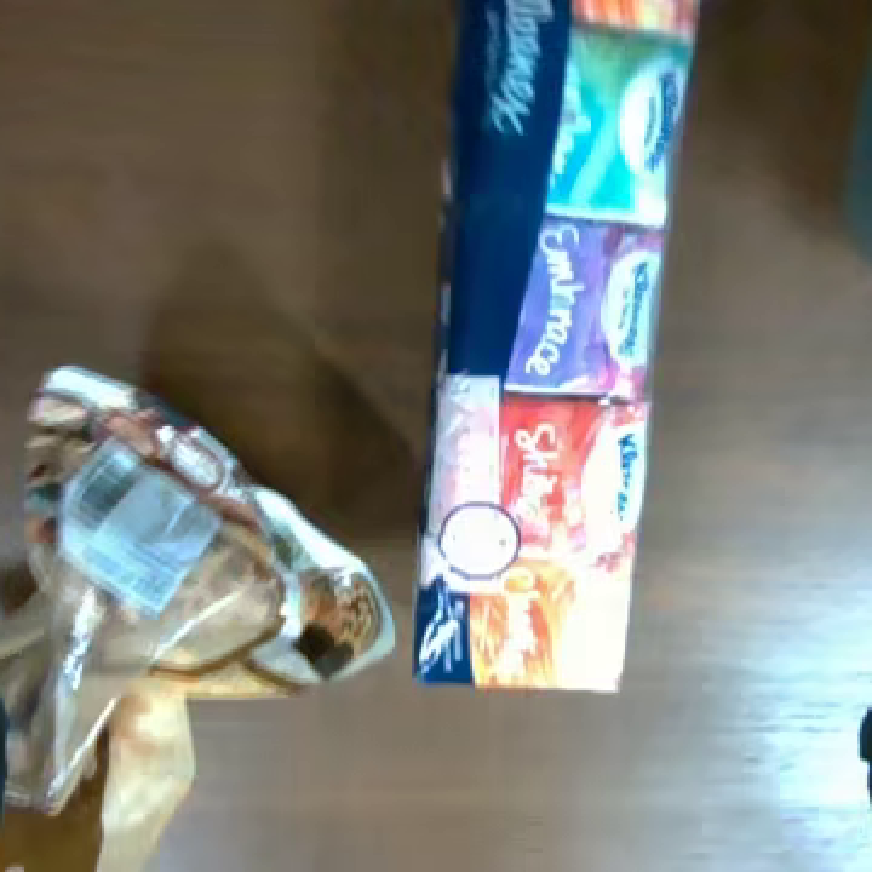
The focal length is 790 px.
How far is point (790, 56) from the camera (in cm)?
28.6
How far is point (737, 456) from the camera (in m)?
0.320
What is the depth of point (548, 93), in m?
0.225
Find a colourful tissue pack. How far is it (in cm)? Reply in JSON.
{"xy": [575, 64], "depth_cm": 22.3}
